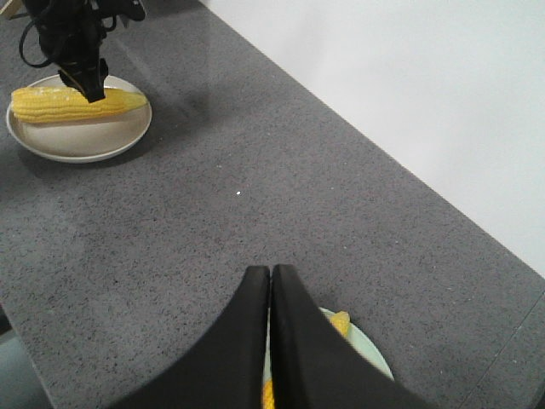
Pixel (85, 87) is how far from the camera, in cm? Roughly 49 centimetres.
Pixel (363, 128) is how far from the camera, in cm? Roughly 75 centimetres.
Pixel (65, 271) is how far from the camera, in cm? Roughly 48 centimetres.
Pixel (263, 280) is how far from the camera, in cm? Roughly 11 centimetres.
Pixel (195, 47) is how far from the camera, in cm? Roughly 83 centimetres.
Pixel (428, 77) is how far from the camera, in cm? Roughly 62 centimetres.
